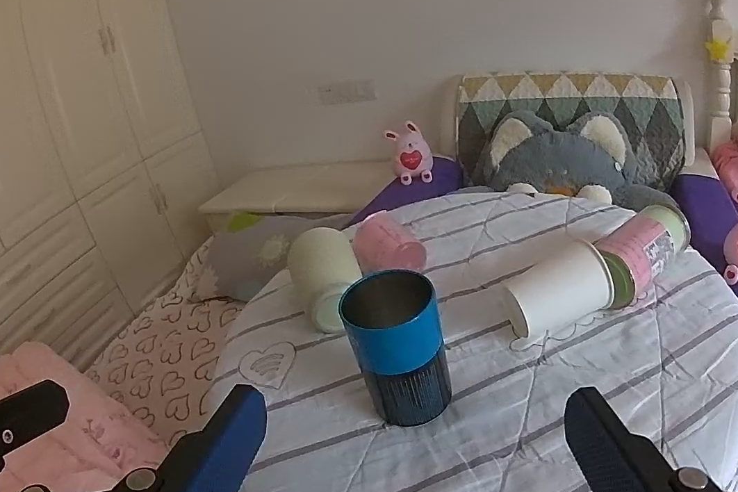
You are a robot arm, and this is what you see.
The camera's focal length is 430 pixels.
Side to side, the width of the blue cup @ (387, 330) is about six centimetres.
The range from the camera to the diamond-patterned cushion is ninety-six centimetres.
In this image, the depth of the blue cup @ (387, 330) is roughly twenty-seven centimetres.
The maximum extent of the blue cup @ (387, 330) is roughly twelve centimetres.
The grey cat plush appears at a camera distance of ninety-six centimetres.
